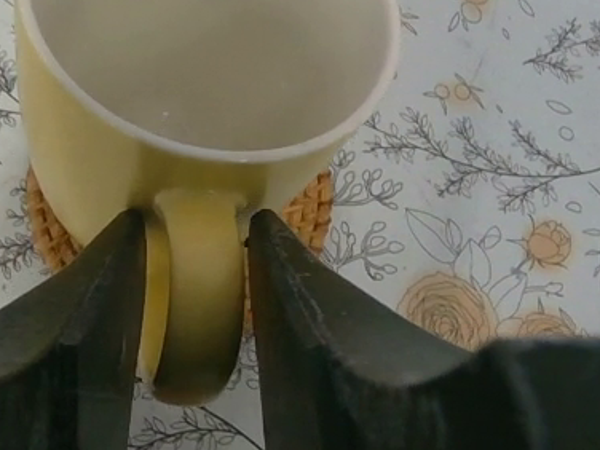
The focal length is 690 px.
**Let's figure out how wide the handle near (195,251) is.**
1.8 centimetres.

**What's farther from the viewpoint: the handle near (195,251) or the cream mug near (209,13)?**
The cream mug.

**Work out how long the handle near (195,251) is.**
4.1 centimetres.

